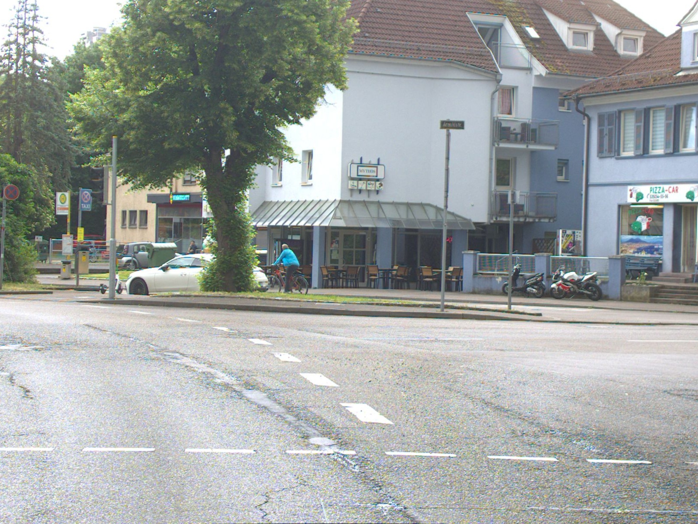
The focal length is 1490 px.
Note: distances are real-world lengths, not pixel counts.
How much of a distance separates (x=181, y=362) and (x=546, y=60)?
44.7 m

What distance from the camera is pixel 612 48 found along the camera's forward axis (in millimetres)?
62914

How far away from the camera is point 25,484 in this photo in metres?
9.06

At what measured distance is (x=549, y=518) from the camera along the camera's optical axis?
27.6ft

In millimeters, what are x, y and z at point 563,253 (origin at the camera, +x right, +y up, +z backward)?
(7220, 303, -50408)

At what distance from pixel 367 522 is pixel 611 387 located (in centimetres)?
920

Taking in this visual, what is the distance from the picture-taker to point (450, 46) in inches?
2291

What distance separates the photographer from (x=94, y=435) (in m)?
11.2

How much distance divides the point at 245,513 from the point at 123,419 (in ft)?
13.7

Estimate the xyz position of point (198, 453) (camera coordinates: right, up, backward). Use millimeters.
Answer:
(-1040, -1307, -10299)

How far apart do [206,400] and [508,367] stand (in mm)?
6132

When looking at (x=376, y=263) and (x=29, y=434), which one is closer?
(x=29, y=434)

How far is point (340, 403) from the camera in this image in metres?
13.9

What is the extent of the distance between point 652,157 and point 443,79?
962 cm

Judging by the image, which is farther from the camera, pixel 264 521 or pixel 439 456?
pixel 439 456

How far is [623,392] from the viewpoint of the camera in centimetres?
1625

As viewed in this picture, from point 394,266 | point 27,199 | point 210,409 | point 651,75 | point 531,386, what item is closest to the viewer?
point 210,409

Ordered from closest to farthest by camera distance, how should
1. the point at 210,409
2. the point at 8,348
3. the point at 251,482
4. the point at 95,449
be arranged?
the point at 251,482 → the point at 95,449 → the point at 210,409 → the point at 8,348

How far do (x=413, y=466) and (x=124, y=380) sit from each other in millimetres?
6126

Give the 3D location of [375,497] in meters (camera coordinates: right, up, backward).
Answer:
(0.16, -1.39, -8.90)

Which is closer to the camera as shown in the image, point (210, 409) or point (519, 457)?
point (519, 457)

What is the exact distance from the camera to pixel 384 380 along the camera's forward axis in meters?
16.5

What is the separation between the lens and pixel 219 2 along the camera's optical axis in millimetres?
32997
